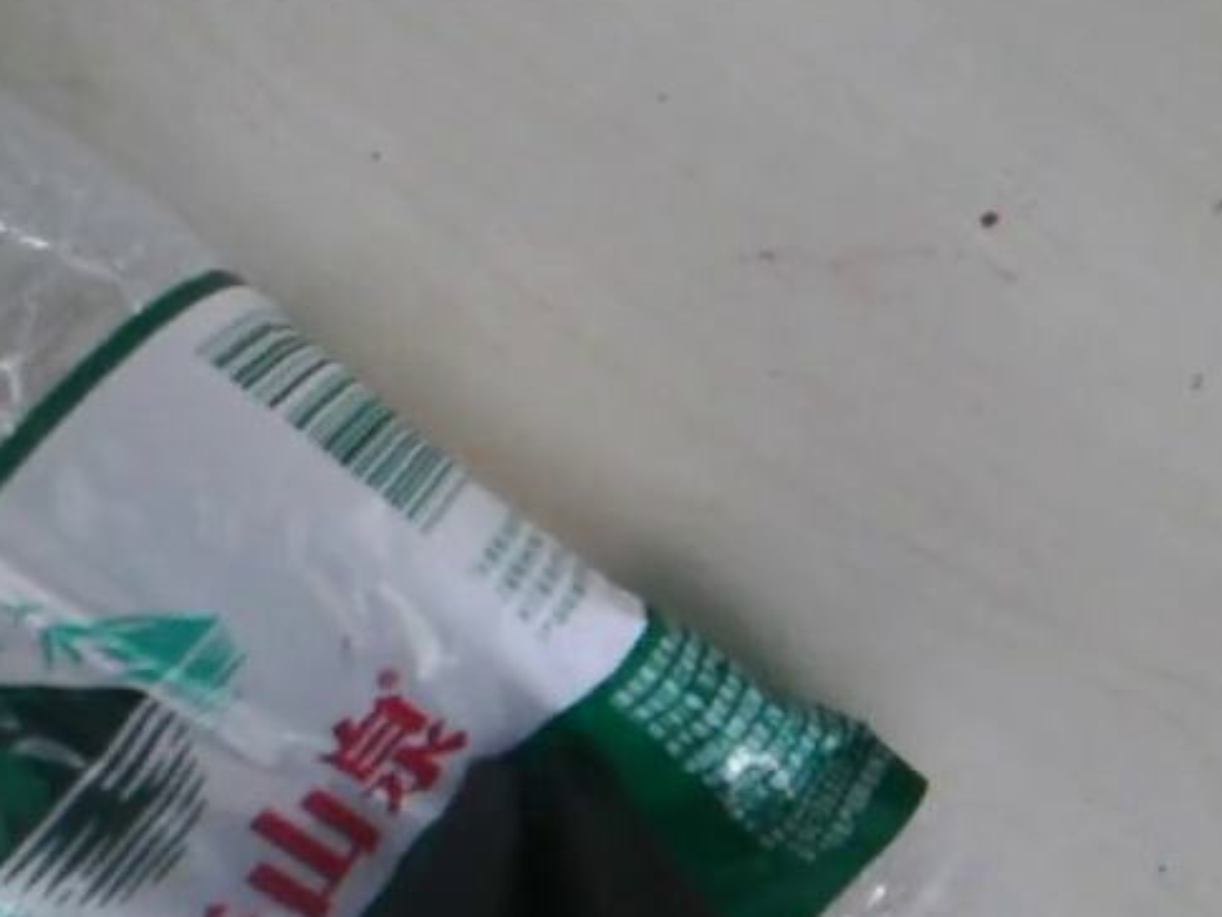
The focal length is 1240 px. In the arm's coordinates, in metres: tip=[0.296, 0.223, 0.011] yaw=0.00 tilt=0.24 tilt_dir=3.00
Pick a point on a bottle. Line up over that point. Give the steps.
Bottle: pixel (157, 706)
Spot straight below the gripper: (567, 784)
Error right in the image ~ -0.031 m
Error up in the image ~ 0.018 m
Image right, in the arm's axes = (cos(yaw), sin(yaw)) = (cos(0.00), sin(0.00)) = (1.000, 0.000)
Image up, in the arm's axes = (-sin(yaw), cos(yaw)) = (0.000, 1.000)
Move = error right * image right + error up * image up = -0.031 * (1.000, 0.000) + 0.018 * (0.000, 1.000) = (-0.031, 0.018) m
Goal = tip + move = (0.296, 0.223) + (-0.031, 0.018) = (0.265, 0.241) m
Distance to move = sqrt((-0.031)**2 + 0.018**2) = 0.036 m
Lined up to begin with (within 0.02 m)? 0.036 >= 0.02, so no
